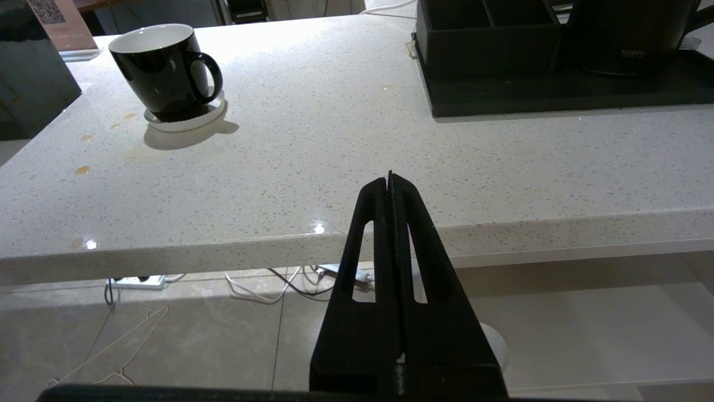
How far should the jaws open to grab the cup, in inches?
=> 3 inches
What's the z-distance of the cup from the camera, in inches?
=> 15 inches
